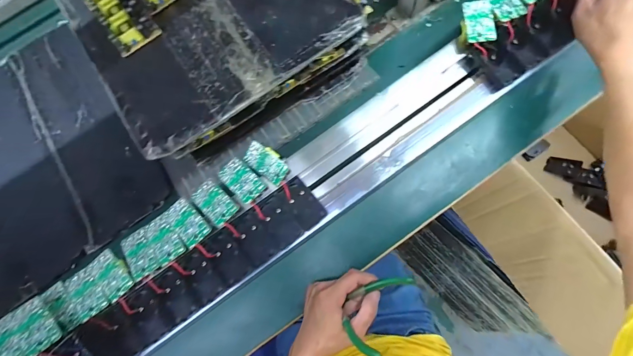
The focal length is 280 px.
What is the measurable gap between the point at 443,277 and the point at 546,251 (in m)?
0.512

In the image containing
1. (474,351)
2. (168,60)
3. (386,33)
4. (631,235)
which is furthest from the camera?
(474,351)

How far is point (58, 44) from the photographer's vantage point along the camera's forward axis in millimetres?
567

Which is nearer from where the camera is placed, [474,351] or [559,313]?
[559,313]

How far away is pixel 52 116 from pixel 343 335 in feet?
2.122

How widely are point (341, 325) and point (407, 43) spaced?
0.470 m

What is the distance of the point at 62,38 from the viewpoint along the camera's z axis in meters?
0.574

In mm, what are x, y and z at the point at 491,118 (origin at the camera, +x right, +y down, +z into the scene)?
(293, -100, 474)

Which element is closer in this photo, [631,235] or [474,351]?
[631,235]

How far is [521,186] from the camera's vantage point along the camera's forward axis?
50.0 cm

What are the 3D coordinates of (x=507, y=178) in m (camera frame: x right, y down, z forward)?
(0.348, 0.002, 0.516)

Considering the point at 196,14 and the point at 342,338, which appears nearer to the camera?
the point at 342,338

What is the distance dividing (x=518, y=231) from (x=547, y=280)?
10.0 cm

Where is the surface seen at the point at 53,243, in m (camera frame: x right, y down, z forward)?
(-0.509, 0.126, 0.546)

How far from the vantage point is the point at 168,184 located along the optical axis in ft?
1.559

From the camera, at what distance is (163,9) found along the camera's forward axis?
1.349 feet

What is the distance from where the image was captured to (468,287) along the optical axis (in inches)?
35.45

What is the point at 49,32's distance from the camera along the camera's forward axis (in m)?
0.564

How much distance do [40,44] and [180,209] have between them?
508 mm

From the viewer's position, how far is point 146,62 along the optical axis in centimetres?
39.5

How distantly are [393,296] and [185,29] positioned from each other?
1.832 feet

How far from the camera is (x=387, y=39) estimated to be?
510 millimetres

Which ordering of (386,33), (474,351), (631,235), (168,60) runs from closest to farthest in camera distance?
1. (631,235)
2. (168,60)
3. (386,33)
4. (474,351)
